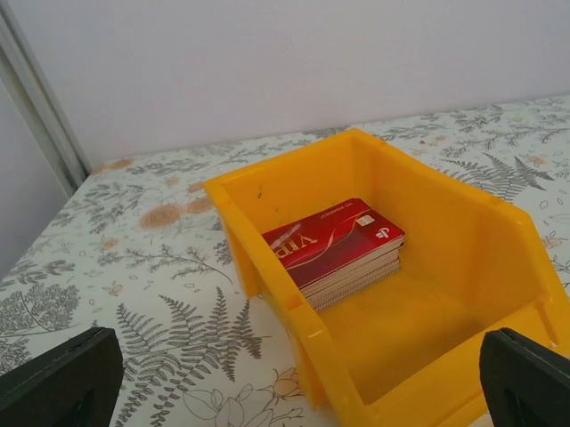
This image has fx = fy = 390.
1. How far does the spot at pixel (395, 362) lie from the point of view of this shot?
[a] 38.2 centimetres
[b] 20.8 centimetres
b
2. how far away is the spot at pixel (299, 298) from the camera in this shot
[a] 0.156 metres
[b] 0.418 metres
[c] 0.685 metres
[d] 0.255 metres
a
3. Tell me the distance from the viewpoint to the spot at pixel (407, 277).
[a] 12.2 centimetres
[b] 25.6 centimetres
b
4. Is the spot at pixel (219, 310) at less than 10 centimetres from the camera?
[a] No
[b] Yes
a
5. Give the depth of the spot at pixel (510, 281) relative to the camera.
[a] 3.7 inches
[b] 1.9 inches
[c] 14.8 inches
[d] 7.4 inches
d
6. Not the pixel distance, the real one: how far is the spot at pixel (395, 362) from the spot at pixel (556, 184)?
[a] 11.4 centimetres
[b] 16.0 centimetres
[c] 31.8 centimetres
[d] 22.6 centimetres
d
